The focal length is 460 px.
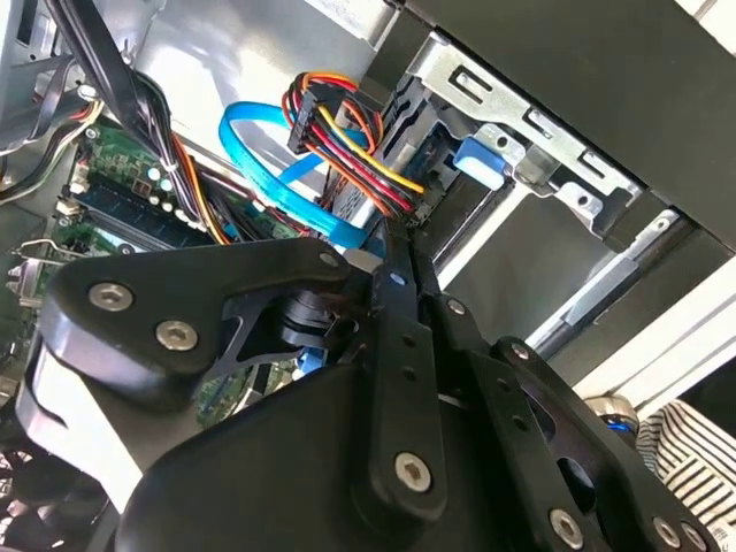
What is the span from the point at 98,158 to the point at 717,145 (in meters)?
0.321

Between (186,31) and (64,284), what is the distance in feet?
0.823

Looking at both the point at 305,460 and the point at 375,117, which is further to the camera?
the point at 375,117

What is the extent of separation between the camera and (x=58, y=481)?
32.2cm

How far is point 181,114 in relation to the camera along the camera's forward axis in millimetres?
295

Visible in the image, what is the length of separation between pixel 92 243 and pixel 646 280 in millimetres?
339

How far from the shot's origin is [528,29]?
0.113 metres

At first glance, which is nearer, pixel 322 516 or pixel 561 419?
pixel 322 516

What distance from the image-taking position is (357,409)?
0.260ft

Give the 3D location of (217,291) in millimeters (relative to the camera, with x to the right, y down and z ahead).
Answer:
(-29, 4, 88)

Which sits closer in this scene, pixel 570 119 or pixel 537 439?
pixel 537 439

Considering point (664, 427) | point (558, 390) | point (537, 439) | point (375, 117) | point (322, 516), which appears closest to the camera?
point (322, 516)

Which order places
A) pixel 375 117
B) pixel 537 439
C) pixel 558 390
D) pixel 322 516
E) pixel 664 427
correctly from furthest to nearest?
1. pixel 664 427
2. pixel 375 117
3. pixel 558 390
4. pixel 537 439
5. pixel 322 516

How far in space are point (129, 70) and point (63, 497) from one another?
0.302 meters

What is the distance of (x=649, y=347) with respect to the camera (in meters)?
0.394

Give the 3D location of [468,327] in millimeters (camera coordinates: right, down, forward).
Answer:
(27, 15, 122)

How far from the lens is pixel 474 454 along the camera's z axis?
0.084 metres

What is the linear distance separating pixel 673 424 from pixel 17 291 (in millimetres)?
798

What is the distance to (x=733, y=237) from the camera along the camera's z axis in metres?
0.142

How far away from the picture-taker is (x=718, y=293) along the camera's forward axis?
36.2 cm

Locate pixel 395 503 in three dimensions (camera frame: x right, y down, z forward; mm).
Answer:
(4, 31, 61)

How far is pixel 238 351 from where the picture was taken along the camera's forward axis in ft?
0.346

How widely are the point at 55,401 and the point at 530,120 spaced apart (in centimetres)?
13.0
